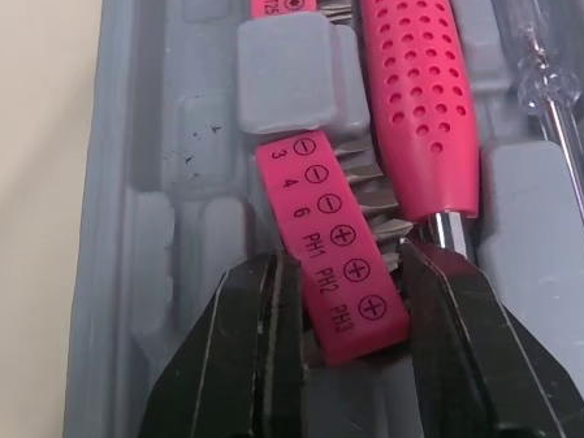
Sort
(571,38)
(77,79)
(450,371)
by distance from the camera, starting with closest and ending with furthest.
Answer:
(450,371) < (571,38) < (77,79)

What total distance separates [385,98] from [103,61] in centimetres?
6.0

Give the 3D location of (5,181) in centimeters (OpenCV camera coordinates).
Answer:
(-7.4, -1.0, 13.2)

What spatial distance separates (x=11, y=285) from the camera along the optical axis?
12.2 centimetres

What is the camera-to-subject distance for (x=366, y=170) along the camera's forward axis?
0.11 metres

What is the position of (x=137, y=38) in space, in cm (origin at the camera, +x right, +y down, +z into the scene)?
(-3.4, -4.0, 11.2)

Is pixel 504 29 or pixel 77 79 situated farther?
pixel 77 79

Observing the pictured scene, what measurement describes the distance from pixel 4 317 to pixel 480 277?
105 mm

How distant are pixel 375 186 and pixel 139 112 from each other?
53 millimetres

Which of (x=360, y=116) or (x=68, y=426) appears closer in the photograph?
(x=68, y=426)

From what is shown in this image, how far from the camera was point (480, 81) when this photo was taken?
11.7 cm

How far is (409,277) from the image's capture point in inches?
3.68

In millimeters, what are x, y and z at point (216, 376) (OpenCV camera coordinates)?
(-9, 19, 63)

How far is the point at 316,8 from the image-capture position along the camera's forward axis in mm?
121

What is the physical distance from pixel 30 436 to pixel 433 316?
0.295 ft

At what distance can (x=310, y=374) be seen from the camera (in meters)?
0.10

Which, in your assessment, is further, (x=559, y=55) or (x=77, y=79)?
(x=77, y=79)

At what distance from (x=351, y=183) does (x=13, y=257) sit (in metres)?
0.08

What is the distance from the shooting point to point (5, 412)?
4.43 inches

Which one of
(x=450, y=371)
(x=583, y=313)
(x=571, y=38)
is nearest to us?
(x=450, y=371)

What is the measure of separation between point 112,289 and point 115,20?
59mm

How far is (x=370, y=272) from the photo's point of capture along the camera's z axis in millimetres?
96

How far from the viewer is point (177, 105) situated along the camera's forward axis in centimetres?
12.5
